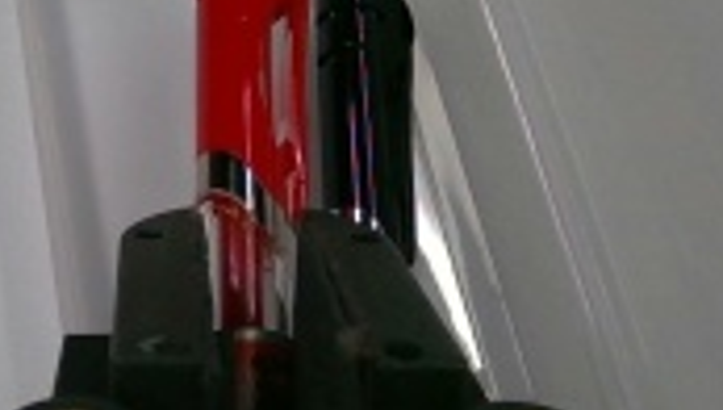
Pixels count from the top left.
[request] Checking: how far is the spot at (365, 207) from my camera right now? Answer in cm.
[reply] 14.3 cm
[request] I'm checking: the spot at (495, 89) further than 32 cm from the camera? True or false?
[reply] false
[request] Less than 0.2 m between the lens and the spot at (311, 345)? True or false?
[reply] true
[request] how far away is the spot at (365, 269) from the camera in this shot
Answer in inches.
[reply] 3.5 in
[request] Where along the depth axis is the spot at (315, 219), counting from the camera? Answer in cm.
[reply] 9.9 cm
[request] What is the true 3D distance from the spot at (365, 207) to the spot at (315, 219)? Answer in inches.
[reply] 1.8 in
